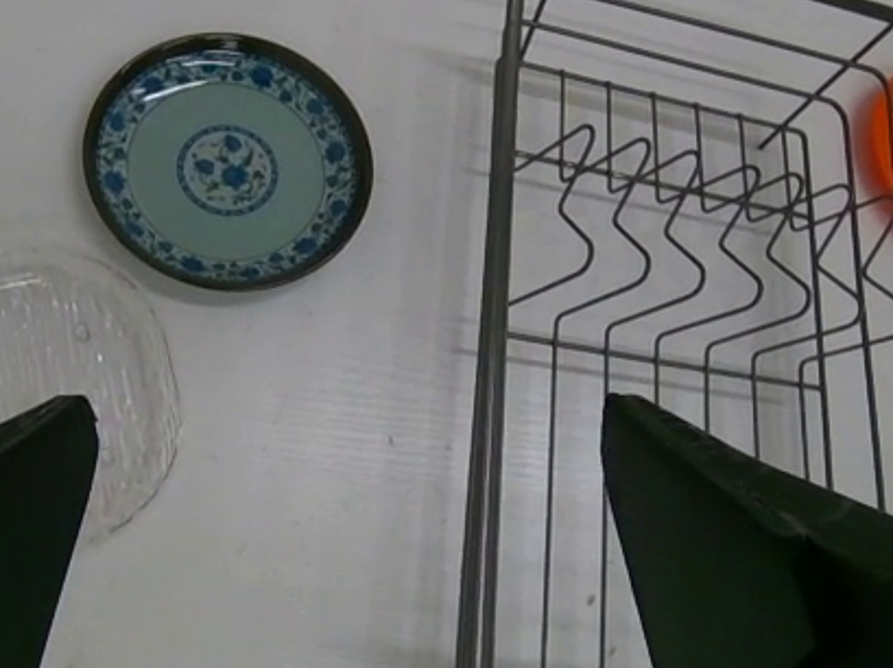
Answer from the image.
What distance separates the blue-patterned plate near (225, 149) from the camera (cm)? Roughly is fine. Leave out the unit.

46

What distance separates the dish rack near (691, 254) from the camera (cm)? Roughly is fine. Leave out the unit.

51

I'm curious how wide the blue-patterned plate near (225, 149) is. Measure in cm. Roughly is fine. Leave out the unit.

15

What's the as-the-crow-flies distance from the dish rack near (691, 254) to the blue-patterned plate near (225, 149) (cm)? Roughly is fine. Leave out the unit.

28

